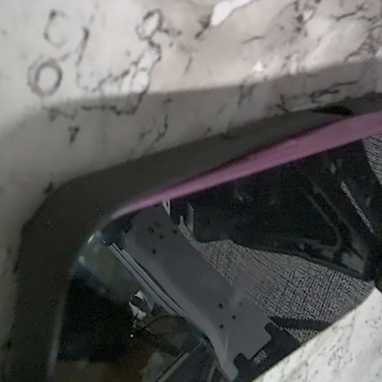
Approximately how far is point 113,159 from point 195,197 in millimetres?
19

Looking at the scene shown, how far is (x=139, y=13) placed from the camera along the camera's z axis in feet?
0.266

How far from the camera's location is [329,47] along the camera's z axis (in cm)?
13.7

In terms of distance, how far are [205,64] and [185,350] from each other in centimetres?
6.2

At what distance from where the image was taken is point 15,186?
77mm

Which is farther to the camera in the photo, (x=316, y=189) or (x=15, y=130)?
(x=316, y=189)

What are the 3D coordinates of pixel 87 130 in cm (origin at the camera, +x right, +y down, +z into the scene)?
(-1.8, -1.0, 8.4)

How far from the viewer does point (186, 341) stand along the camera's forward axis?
0.396ft

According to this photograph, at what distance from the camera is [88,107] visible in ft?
0.267

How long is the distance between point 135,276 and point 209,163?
2.5 cm

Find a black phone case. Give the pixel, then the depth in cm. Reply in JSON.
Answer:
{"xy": [34, 292], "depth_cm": 8.2}

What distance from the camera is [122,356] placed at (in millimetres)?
103

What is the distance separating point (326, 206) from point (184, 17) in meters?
0.076

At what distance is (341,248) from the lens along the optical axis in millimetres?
168

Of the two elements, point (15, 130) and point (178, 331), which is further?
point (178, 331)

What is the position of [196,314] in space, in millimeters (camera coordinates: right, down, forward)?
(0, 26, 119)

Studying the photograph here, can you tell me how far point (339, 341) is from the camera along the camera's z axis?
0.888 ft

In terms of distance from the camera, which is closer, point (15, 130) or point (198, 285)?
point (15, 130)
